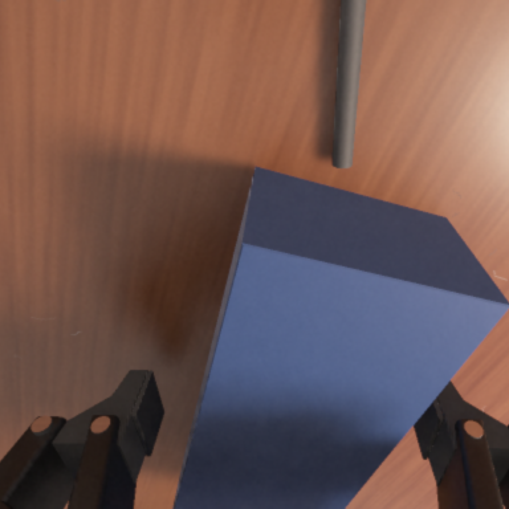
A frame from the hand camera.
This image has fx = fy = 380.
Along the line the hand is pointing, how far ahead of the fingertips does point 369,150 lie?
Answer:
11 millimetres
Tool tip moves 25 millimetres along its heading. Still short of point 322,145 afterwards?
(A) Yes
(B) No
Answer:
(B)
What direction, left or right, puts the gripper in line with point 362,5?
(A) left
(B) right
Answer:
(B)
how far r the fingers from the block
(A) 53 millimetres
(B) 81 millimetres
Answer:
(A)
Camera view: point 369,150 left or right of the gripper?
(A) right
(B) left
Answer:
(A)
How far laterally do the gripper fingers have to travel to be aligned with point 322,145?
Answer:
right: 8 millimetres
